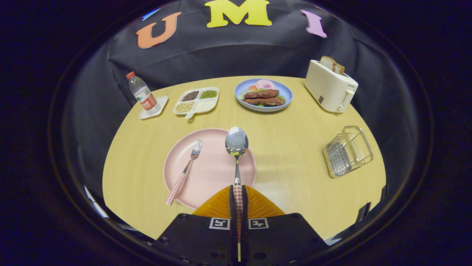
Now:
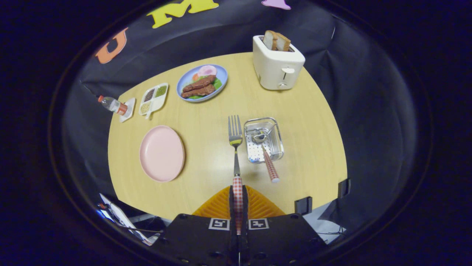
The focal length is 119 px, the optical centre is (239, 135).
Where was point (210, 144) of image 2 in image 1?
[286, 160]
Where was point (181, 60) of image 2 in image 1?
[227, 73]
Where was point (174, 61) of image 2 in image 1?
[219, 71]
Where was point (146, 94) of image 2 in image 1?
[186, 94]
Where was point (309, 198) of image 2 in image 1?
[366, 204]
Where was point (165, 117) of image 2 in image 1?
[215, 121]
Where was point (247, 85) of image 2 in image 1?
[308, 105]
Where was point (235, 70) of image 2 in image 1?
[291, 90]
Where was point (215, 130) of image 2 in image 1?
[290, 144]
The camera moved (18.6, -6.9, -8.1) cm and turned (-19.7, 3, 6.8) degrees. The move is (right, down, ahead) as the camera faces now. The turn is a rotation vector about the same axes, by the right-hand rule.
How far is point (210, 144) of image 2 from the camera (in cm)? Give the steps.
Same point in image 1: (286, 160)
Lens distortion: too large to triangulate
Estimated depth ≈ 35.2 cm
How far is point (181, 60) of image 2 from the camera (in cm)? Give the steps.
Same point in image 1: (227, 73)
Lens distortion: too large to triangulate
Estimated depth ≈ 50.3 cm
